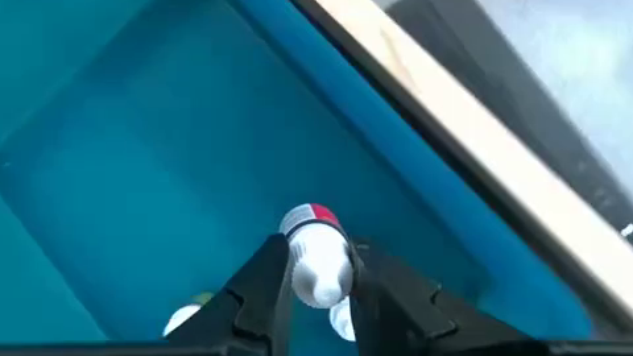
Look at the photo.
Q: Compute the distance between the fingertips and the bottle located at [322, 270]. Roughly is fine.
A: approx. 16 mm
